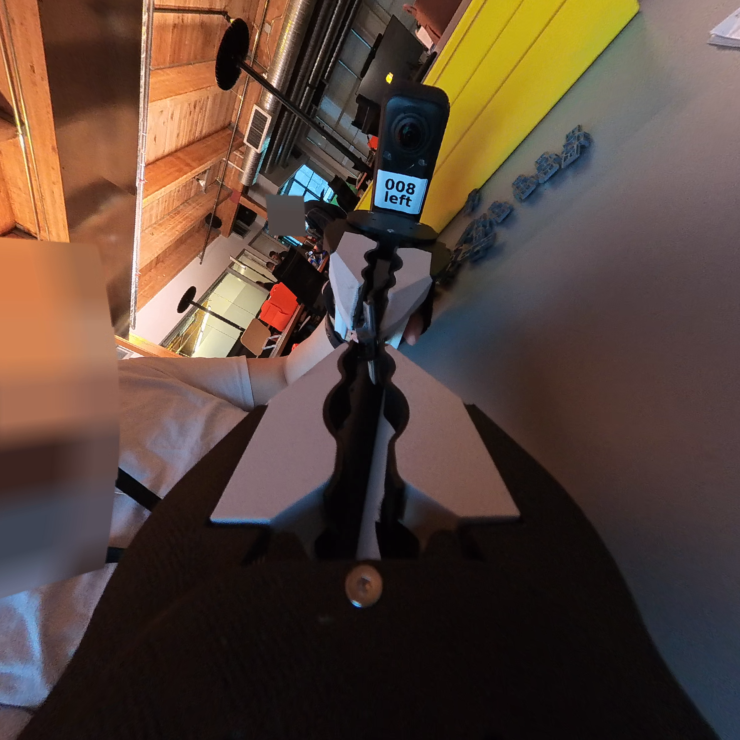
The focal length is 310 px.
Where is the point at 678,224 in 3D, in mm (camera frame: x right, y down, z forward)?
(127, -60, 128)

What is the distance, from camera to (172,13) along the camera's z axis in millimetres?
3416

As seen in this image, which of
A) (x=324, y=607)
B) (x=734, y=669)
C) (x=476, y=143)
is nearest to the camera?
(x=324, y=607)

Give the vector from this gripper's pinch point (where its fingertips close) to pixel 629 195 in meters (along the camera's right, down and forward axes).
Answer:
(0.133, -0.075, 0.004)

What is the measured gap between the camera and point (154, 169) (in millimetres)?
4344

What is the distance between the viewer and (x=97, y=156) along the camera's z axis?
2.881 meters

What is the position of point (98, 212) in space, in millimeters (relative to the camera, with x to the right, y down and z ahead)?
(-2853, -1656, 3258)

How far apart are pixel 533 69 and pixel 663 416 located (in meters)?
0.318

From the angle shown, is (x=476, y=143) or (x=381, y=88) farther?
(x=381, y=88)

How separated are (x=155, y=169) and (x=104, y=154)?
170.8cm

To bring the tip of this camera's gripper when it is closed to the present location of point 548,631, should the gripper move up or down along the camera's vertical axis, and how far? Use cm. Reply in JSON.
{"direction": "down", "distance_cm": 5.1}

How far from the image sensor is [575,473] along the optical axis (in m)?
0.115

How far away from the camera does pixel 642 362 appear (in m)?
0.114

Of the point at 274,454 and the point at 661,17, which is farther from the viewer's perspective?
the point at 661,17

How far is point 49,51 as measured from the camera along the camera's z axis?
85.59 inches

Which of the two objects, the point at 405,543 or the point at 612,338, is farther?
the point at 405,543

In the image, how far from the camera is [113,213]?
3379 millimetres

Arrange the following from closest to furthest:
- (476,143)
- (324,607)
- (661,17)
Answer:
(324,607), (661,17), (476,143)

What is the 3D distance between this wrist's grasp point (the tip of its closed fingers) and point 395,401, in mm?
58

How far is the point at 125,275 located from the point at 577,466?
520.6 centimetres

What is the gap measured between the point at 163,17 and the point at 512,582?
5.501 m

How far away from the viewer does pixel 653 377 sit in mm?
109

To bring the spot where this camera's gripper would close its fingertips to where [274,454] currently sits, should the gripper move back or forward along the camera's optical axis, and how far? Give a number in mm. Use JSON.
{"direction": "back", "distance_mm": 75}

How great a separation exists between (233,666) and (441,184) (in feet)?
1.298

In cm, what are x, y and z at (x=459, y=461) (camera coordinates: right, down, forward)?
(2.2, 2.2, 7.6)

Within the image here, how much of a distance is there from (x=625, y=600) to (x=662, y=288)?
12.2cm

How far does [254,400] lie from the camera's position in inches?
17.88
